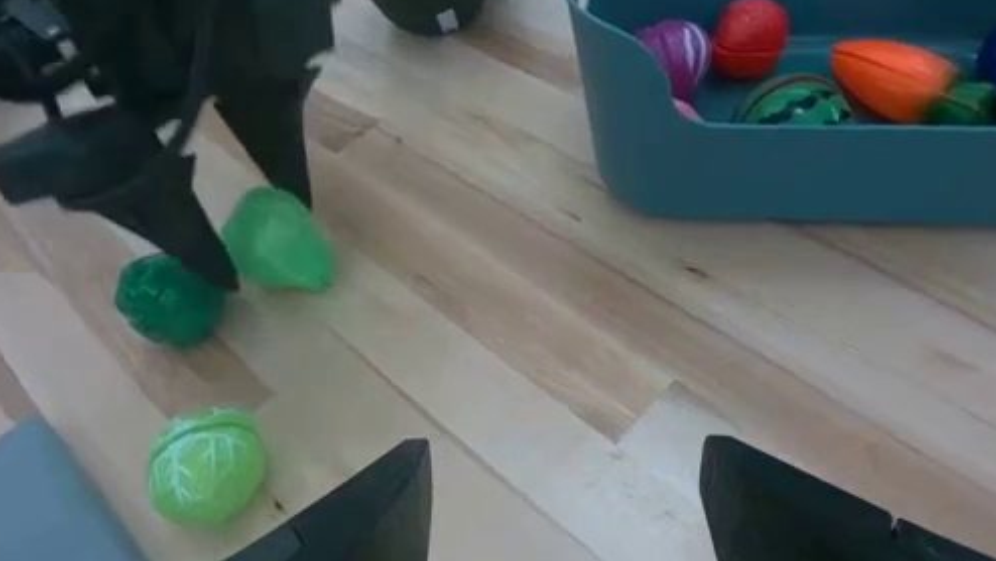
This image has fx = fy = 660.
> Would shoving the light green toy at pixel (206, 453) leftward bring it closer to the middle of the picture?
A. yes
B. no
B.
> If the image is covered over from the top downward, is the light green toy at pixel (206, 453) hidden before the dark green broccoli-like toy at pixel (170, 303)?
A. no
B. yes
A.
